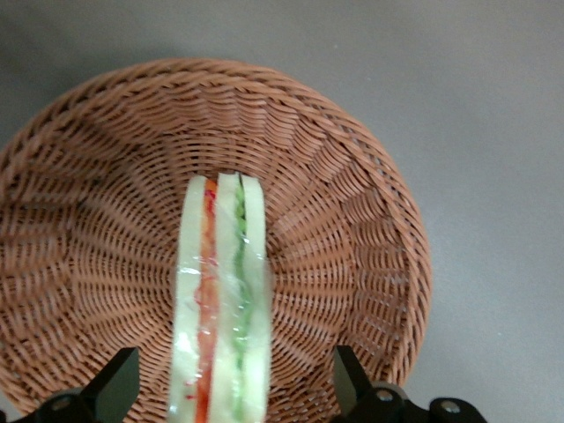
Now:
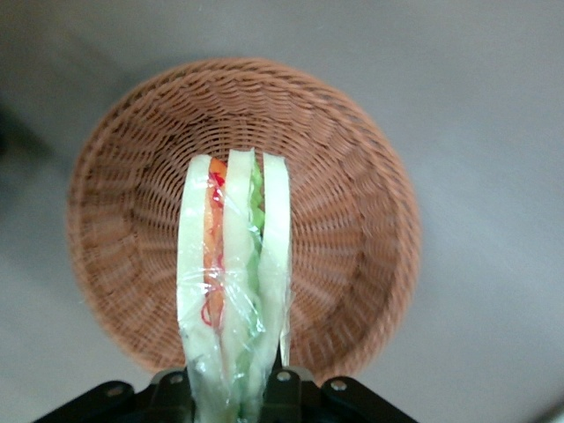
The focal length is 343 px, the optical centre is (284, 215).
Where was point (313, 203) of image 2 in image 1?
[304, 247]
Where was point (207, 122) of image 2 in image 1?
[186, 135]
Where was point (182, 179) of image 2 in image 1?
[146, 200]
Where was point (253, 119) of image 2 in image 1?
[244, 139]
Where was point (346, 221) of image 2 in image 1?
[339, 271]
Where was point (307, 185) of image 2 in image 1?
[299, 226]
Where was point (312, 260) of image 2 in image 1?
[293, 312]
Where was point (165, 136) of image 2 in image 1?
[128, 144]
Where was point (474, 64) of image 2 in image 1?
[492, 116]
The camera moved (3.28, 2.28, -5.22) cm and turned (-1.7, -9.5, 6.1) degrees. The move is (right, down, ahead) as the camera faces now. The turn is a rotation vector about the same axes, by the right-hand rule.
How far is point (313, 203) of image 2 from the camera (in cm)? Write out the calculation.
Match in image 1: (304, 247)
Lens distortion: small
Corrected for the turn = (304, 247) rotated by (1.7, 9.5, -6.1) degrees = (365, 232)
Disparity in x = 365 - 313 = 52 px
Pixels from centre = 365 - 284 = 81 px
Depth = (focal length * move right - pixels from centre * move ahead) / disparity = (343 * 3.28 - 81 * (-5.22)) / 52 = (1125.04 - (-422.82)) / 52 = 1547.86 / 52 = 29.8 cm
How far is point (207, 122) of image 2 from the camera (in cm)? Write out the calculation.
Match in image 1: (186, 135)
Lens distortion: small
Corrected for the turn = (186, 135) rotated by (1.7, 9.5, -6.1) degrees = (237, 135)
Disparity in x = 237 - 207 = 30 px
Pixels from centre = 237 - 284 = -47 px
Depth = (focal length * move right - pixels from centre * move ahead) / disparity = (343 * 3.28 - (-47) * (-5.22)) / 30 = (1125.04 - 245.34) / 30 = 879.7 / 30 = 29.3 cm
